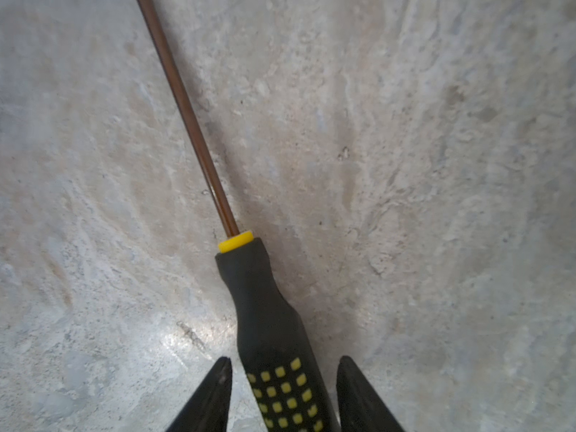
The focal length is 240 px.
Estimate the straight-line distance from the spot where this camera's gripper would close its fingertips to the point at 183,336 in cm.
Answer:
4.9

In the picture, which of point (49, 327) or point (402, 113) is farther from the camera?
point (49, 327)

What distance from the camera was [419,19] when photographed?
84 millimetres

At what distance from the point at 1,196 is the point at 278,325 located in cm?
13.0

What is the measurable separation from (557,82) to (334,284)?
10.1 cm

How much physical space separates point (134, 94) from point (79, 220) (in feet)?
0.18

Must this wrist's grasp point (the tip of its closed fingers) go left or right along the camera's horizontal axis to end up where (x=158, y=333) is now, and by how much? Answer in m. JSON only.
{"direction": "left", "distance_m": 0.059}

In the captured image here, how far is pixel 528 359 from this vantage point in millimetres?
99

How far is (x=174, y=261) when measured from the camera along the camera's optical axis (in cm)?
10.4

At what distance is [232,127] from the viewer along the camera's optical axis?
0.09 m

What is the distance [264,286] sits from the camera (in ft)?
0.29

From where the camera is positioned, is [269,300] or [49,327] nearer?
[269,300]

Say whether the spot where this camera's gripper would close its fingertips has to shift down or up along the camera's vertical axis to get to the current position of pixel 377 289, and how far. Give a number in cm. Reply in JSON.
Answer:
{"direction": "up", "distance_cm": 2.5}

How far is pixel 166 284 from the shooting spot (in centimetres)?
10.5

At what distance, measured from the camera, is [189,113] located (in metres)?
0.09

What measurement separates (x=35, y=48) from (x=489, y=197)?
0.18m

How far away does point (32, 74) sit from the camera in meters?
0.10

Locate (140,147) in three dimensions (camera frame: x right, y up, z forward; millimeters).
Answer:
(-59, 26, 97)

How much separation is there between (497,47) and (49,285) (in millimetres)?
199

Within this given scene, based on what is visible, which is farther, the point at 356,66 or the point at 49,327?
the point at 49,327

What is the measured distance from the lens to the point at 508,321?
0.10m

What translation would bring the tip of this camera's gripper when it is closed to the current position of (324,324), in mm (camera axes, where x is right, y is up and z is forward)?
(16, 10, 9)

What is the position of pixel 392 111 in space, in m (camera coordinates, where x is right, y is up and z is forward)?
(0.037, 0.035, 0.089)

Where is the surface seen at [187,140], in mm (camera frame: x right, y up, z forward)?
(-39, 27, 95)
